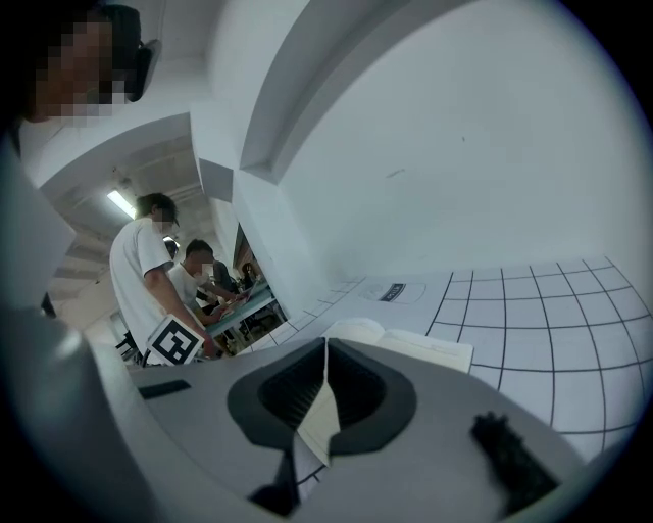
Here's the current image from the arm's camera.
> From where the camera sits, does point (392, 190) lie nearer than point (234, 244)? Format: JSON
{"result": true}
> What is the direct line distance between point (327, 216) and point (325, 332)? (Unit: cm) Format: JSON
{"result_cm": 43.4}
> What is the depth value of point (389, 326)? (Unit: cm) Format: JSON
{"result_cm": 28.4}
